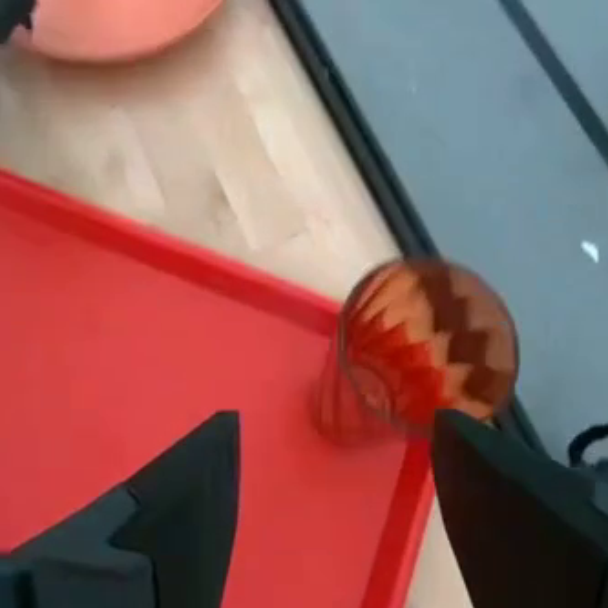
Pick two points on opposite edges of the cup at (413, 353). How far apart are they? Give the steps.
Actual size ≈ 9.3 cm
Opposite edges: (331, 353), (517, 353)
Size in pixels = 517 − 331 = 186 px
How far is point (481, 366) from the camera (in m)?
0.31
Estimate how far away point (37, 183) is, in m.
0.43
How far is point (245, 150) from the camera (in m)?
0.49
